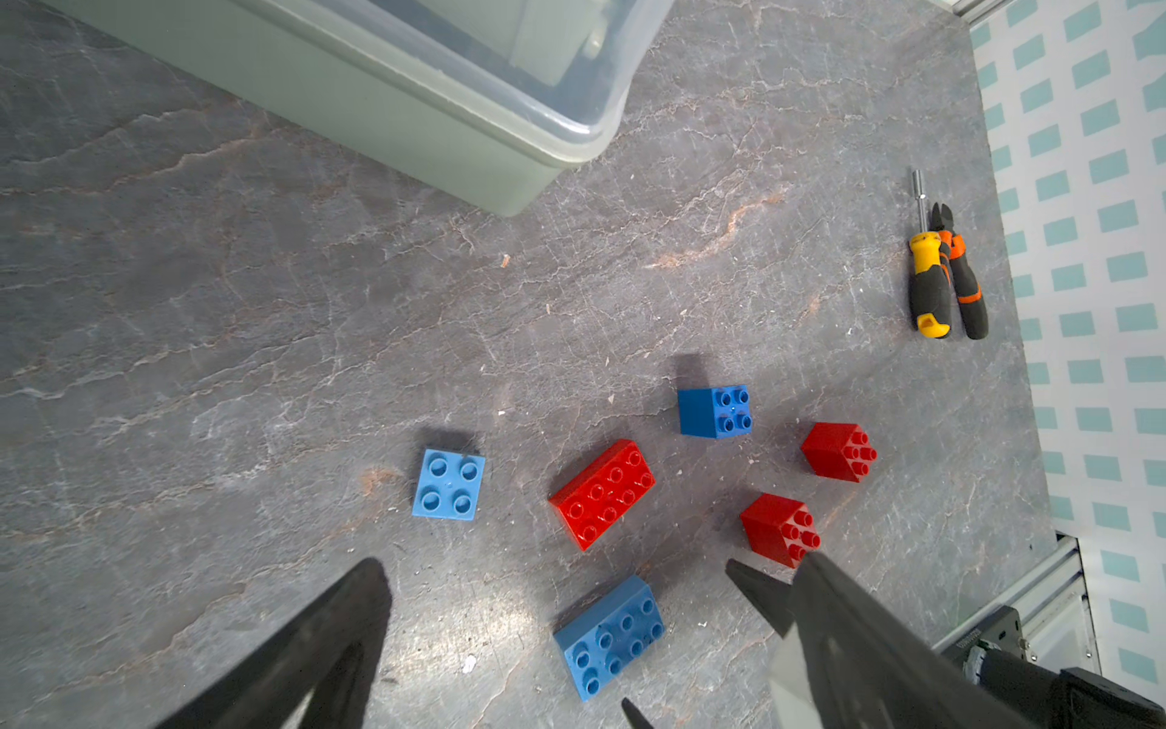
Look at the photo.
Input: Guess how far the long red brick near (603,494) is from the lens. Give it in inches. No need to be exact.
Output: Roughly 10 inches.
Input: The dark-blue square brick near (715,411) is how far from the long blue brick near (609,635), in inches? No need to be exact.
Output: Roughly 6 inches.
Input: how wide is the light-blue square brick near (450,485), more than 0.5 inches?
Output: Yes.
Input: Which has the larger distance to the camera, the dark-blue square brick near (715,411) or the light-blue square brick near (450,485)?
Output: The dark-blue square brick.
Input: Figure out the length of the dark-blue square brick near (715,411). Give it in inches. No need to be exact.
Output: Roughly 2 inches.
